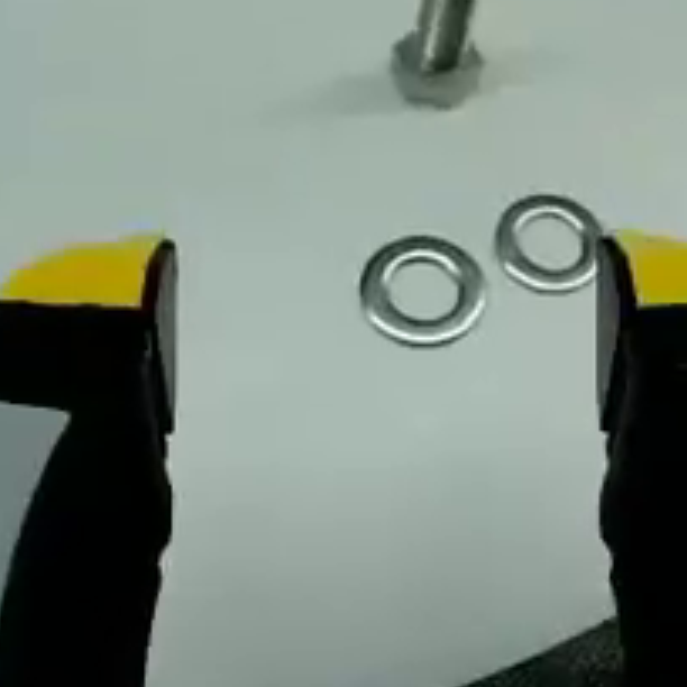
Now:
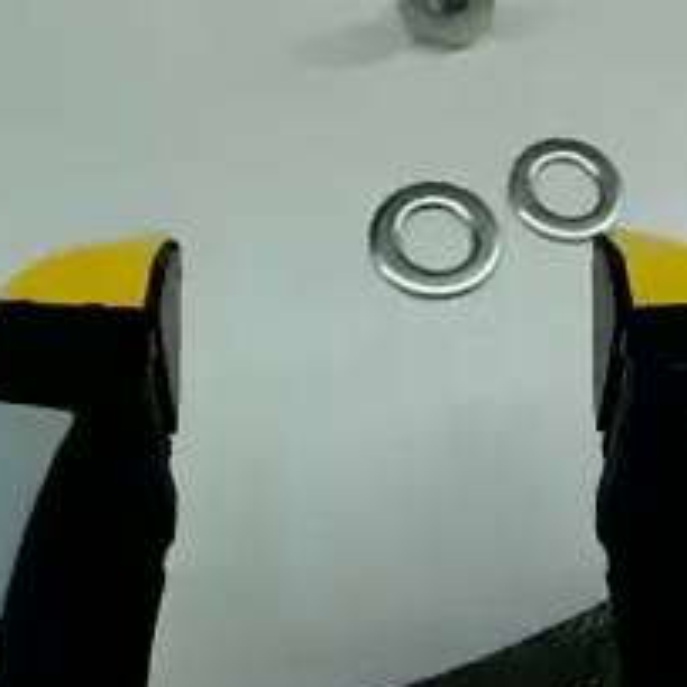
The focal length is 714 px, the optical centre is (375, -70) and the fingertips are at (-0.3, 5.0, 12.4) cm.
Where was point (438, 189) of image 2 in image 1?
[426, 243]
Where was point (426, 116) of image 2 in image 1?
[415, 172]
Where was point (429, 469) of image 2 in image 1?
[418, 502]
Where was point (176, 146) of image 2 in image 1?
[176, 193]
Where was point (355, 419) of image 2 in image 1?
[347, 455]
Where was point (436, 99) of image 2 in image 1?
[425, 155]
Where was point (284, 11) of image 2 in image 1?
[280, 68]
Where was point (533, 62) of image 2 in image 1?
[522, 117]
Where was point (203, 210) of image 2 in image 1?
[202, 255]
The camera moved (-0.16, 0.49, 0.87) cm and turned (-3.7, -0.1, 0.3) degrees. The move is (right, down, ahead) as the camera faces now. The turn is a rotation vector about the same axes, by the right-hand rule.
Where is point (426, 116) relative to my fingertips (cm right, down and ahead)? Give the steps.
Same point in image 1: (415, 172)
Lens distortion: small
Corrected for the turn = (415, 172) rotated by (3.7, 0.1, -0.3) degrees = (417, 121)
Disparity in x = 417 - 426 = -9 px, too small to triangulate
Depth ≈ 22.2 cm
Right of the camera = (x - centre x) · depth / focal length = (426 - 375) · 22.2 / 714 = 1.6 cm
Down from the camera = (y - centre y) · depth / focal length = (116 - (-70)) · 22.2 / 714 = 5.8 cm
From the fingertips = (right, down, depth) - fingertips = (1.6, 5.8, 22.2) - (-0.3, 5.0, 12.4) = (1.9, 0.8, 9.8) cm
Between the fingers? no
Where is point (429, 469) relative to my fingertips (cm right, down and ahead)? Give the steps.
Same point in image 1: (418, 502)
Lens distortion: too large to triangulate
Depth ≈ 13.6 cm
Right of the camera ≈ 1.3 cm
Down from the camera ≈ 13.0 cm
From the fingertips = (right, down, depth) - fingertips = (1.3, 13.0, 13.6) - (-0.3, 5.0, 12.4) = (1.6, 8.0, 1.2) cm
Between the fingers? no
